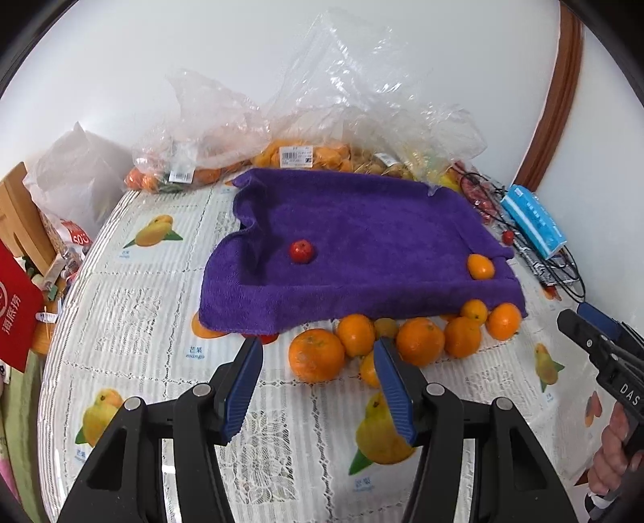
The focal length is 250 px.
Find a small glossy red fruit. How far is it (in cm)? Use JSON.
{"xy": [301, 252], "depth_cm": 24.5}
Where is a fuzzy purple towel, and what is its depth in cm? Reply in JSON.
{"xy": [362, 237], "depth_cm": 29.3}
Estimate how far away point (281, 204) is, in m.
0.320
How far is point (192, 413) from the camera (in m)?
0.061
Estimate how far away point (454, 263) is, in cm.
28.9
